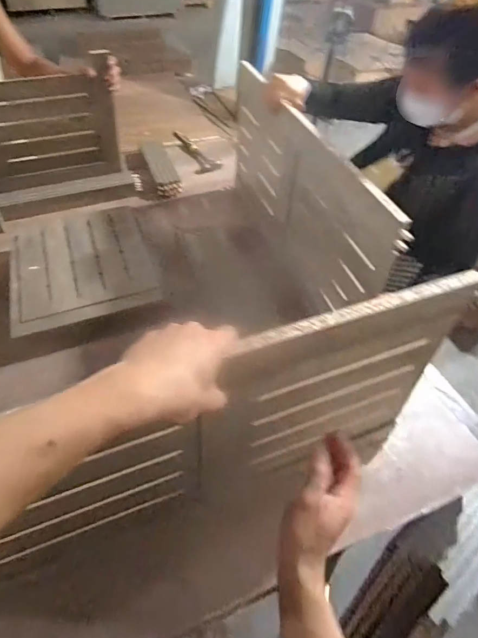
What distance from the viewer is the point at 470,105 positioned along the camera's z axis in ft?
2.525

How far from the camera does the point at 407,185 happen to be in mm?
921

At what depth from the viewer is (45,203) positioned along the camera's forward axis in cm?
113.0

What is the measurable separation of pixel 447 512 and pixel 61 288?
885mm

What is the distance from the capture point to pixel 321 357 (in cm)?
45.8

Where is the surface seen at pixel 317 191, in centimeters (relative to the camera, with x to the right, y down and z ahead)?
(15.0, -26.1, 75.5)

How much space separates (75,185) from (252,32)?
5.826ft

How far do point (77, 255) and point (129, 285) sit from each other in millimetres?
159

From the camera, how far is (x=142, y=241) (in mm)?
953

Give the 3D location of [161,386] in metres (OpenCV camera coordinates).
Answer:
(-0.063, 0.047, 0.315)

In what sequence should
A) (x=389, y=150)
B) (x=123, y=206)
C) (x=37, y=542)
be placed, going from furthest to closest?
(x=123, y=206), (x=389, y=150), (x=37, y=542)

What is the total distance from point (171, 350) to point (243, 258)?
674 millimetres

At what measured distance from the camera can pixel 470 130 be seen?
0.810 metres

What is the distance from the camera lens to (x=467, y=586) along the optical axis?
2.658 ft

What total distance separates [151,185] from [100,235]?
0.290 meters

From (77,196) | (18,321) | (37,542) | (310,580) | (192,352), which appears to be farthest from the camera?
(77,196)

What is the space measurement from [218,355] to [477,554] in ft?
2.385

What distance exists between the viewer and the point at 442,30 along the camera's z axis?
691 mm

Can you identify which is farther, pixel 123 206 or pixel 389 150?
pixel 123 206

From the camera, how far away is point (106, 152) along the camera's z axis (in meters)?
1.162

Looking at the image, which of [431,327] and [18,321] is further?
[18,321]

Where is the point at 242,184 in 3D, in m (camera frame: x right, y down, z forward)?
(0.006, -0.443, 1.190)

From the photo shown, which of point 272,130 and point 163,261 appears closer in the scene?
point 272,130
